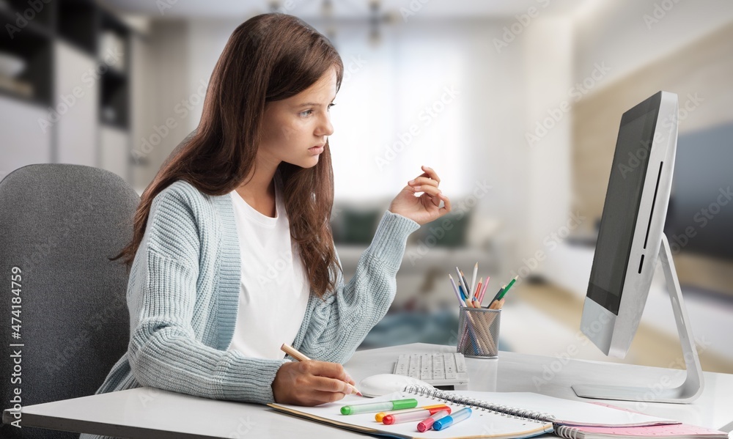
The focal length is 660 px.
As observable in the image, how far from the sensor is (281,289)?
1.11 meters

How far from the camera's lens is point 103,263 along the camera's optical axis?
3.68 feet

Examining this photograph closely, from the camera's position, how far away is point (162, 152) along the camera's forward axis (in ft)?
15.8

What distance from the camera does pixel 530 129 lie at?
16.4 ft

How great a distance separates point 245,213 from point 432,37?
4.09m

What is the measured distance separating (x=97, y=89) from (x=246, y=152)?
3.67 m

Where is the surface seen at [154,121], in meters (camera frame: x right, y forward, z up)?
(-1.57, 4.87, 0.73)

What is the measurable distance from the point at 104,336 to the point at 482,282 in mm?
706

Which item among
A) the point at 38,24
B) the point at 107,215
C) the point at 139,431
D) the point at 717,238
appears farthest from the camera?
the point at 717,238

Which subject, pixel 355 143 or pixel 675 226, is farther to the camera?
pixel 355 143

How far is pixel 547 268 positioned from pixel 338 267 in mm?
3998

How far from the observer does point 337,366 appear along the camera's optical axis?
69cm

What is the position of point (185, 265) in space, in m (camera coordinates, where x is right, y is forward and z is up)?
(-0.24, 0.86, -0.06)

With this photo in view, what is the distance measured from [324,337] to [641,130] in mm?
602

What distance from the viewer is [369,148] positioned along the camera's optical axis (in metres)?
4.80

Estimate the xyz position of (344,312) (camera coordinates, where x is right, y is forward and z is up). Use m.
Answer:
(-0.04, 1.14, -0.16)

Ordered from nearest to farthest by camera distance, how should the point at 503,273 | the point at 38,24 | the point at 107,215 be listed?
1. the point at 107,215
2. the point at 38,24
3. the point at 503,273

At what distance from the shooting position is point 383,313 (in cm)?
116

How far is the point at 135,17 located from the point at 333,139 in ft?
5.78

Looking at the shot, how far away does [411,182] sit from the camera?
115 cm

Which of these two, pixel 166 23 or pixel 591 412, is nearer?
pixel 591 412

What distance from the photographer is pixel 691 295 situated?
11.7ft

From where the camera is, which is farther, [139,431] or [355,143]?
[355,143]
